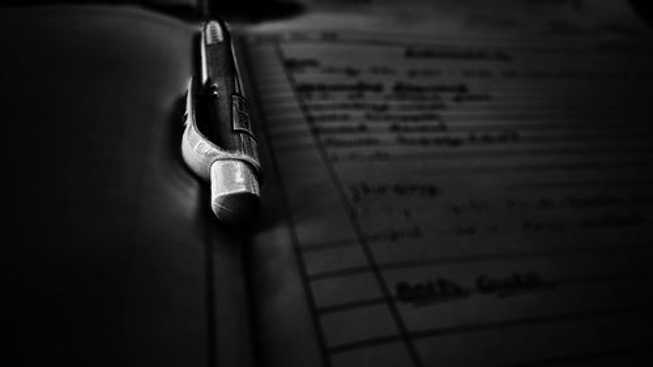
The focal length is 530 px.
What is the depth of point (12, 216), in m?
0.130
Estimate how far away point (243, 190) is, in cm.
13.0
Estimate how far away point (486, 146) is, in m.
0.194
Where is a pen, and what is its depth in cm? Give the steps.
Position in the image: (221, 129)
Edges: (208, 22), (234, 223)
Apparent size = √((234 - 208)² + (223 - 22)²) = 203 px
Real size ≈ 5.5 cm
Distance from the camera = focal length · real size / apparent size = 530 · 5.5 / 203 = 14.4 cm
